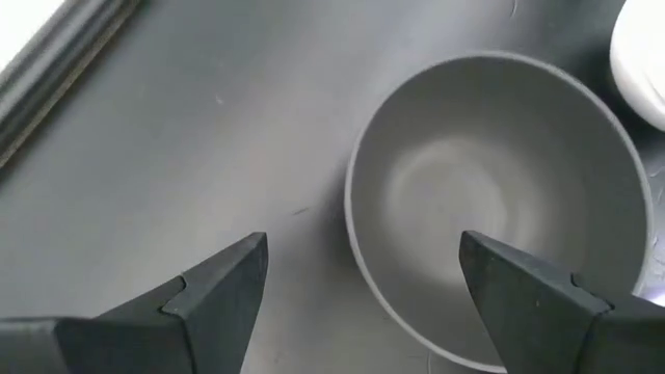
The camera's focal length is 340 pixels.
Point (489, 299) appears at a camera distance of 90 millimetres.
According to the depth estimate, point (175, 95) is 232 millimetres from the camera.
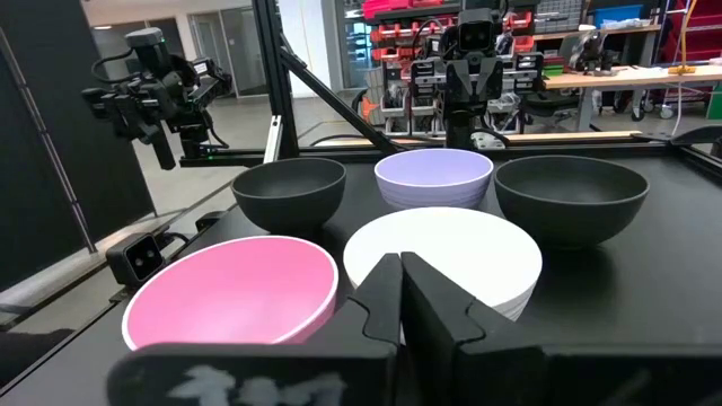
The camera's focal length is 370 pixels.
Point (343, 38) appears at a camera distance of 4756 millimetres.
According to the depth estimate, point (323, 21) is 4668 millimetres from the camera.
